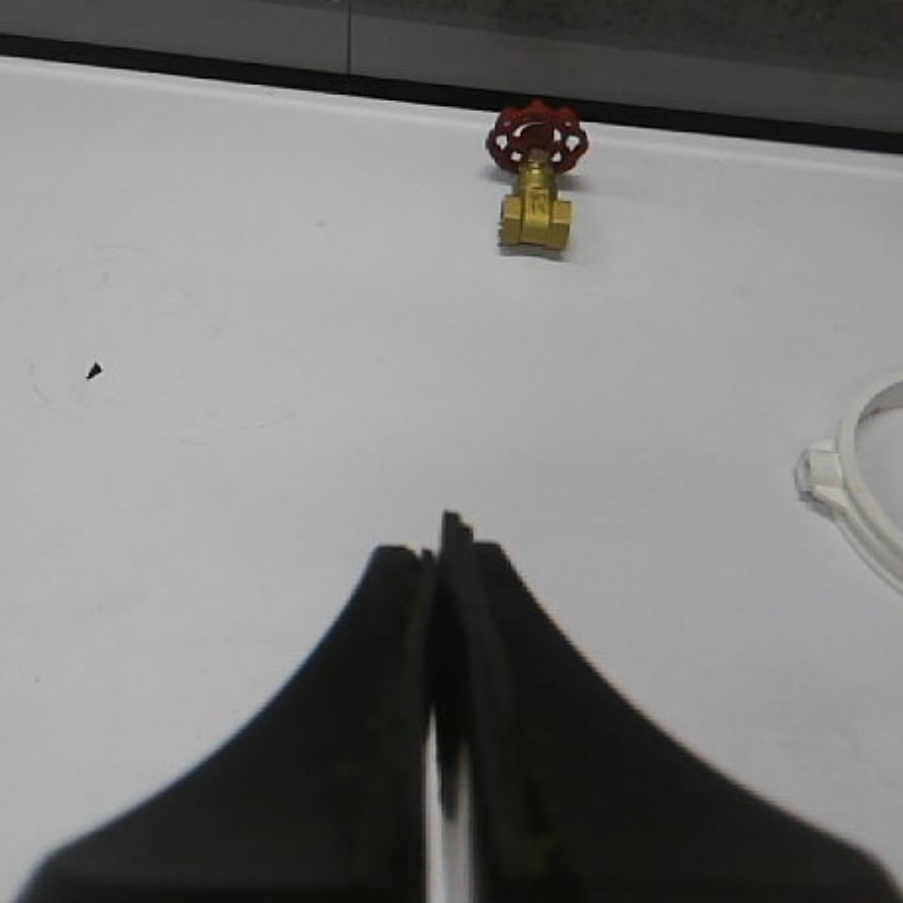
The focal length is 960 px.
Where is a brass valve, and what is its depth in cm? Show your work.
Position in the image: (539, 142)
Endpoints: (528, 243), (540, 103)
Apparent size = √((540 - 528)² + (243 - 103)²) = 141 px
Physical size ≈ 7.2 cm
Depth = focal length × physical size / apparent size = 960 × 7.2 / 141 = 49.0 cm
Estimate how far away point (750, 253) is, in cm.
49.9
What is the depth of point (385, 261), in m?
0.470
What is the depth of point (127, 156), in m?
0.503
